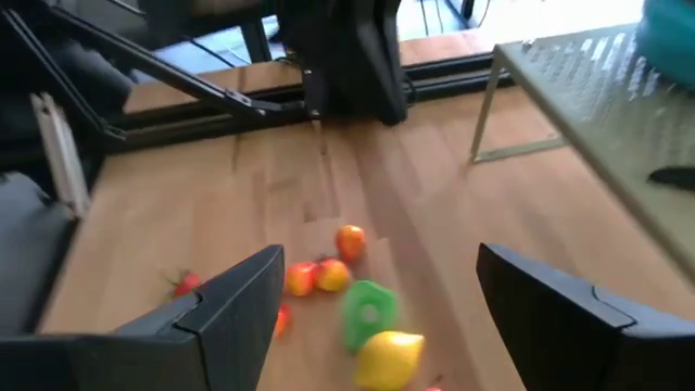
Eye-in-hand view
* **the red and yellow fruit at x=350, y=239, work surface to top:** 3.0 centimeters
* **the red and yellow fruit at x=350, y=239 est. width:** 2.9 centimeters
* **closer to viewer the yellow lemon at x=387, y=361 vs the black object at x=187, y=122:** the yellow lemon
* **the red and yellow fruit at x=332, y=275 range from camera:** 33.6 centimeters
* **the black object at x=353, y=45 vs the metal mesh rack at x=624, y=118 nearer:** the black object
